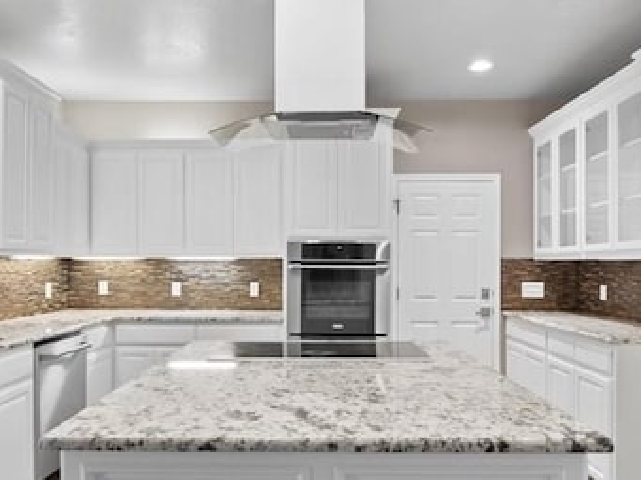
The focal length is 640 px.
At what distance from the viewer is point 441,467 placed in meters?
1.52

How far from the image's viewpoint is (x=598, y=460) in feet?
12.1

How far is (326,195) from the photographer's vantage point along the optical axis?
16.0 feet

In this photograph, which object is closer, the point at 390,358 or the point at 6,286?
the point at 390,358

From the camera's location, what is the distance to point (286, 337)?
15.0ft

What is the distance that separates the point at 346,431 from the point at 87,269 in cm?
436

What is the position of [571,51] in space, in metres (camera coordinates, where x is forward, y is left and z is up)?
(4.25, -1.62, 1.20)

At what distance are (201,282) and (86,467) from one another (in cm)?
379

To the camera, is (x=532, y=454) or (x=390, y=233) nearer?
(x=532, y=454)

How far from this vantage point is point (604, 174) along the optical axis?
413cm

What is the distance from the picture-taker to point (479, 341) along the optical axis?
5.22 m

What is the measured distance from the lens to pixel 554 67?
15.0 ft

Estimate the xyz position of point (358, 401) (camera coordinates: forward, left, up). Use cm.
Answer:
(178, -11, -46)

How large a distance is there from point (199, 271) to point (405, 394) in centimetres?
362

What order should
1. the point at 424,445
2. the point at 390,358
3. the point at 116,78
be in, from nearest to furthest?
the point at 424,445 < the point at 390,358 < the point at 116,78

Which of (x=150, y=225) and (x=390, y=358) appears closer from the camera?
(x=390, y=358)

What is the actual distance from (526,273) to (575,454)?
399 cm

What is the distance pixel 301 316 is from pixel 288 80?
2.34 meters

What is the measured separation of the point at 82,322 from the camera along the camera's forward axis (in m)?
4.16

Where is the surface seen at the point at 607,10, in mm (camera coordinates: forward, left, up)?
(3605, -1557, 1240)

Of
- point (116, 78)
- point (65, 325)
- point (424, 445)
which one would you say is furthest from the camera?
point (116, 78)

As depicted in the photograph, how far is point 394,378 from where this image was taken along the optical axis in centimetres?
212

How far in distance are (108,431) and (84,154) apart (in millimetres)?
3871
